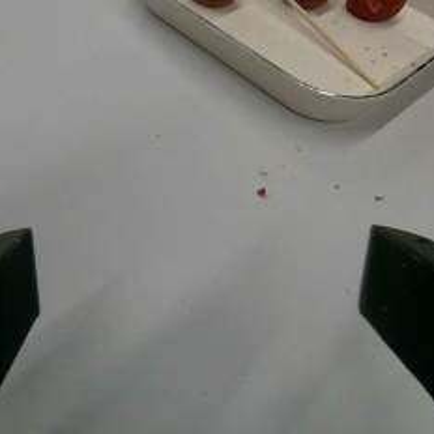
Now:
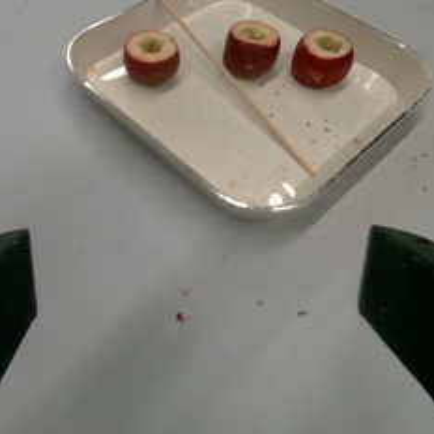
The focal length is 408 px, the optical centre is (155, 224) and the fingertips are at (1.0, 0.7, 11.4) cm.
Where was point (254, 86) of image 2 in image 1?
[312, 15]
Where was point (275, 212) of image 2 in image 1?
[348, 100]
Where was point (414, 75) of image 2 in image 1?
out of view
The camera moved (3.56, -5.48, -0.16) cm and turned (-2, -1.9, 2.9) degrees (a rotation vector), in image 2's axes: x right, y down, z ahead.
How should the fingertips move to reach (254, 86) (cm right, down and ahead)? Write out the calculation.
Match in image 1: (312, 15)
Lens distortion: small
With the camera's turn undone = (312, 15) rotated by (2, 1.9, -2.9) degrees = (319, -15)
Shift in y = -15 - 86 = -101 px
Pixels from centre = -15 - 224 = -239 px
Depth = (focal length * move down - pixels from centre * move ahead) / shift = (408 * (-5.48) - (-239) * (-0.16)) / (-101) = (-2235.84 - 38.24) / (-101) = -2274.08 / (-101) = 22.5 cm
Right of the camera = (x - centre x) * depth / focal length = (254 - 155) * 22.5 / 408 = 5.5 cm
Down from the camera = (y - centre y) * depth / focal length = (86 - 224) * 22.5 / 408 = -7.6 cm
From the fingertips = (right, down, depth) - fingertips = (5.5, -7.6, 22.5) - (1.0, 0.7, 11.4) = (4.5, -8.3, 11.1) cm
Would the fingertips close on that exact spot? no
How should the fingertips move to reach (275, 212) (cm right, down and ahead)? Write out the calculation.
Match in image 1: (348, 100)
Lens distortion: small
With the camera's turn undone = (348, 100) rotated by (2, 1.9, -2.9) degrees = (360, 72)
Shift in y = 72 - 212 = -140 px
Pixels from centre = 72 - 224 = -152 px
Depth = (focal length * move down - pixels from centre * move ahead) / shift = (408 * (-5.48) - (-152) * (-0.16)) / (-140) = (-2235.84 - 24.32) / (-140) = -2260.16 / (-140) = 16.1 cm
Right of the camera = (x - centre x) * depth / focal length = (275 - 155) * 16.1 / 408 = 4.7 cm
Down from the camera = (y - centre y) * depth / focal length = (212 - 224) * 16.1 / 408 = -0.5 cm
From the fingertips = (right, down, depth) - fingertips = (4.7, -0.5, 16.1) - (1.0, 0.7, 11.4) = (3.7, -1.2, 4.7) cm
Would the fingertips close on that exact spot? no
